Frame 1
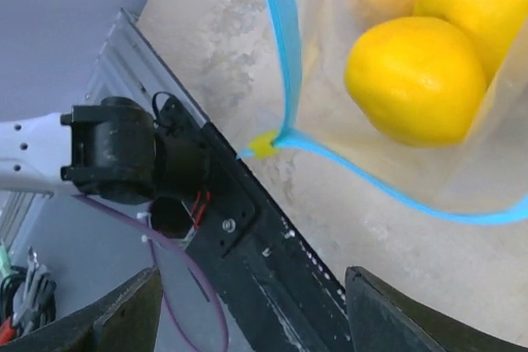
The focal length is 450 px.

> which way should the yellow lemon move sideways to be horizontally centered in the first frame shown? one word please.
left
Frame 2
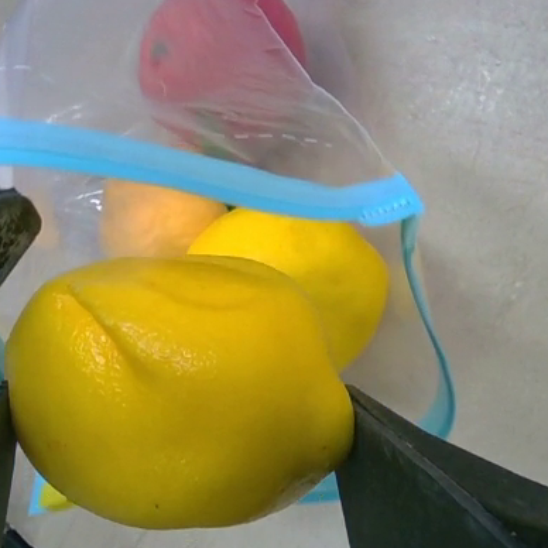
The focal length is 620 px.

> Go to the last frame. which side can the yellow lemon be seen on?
left
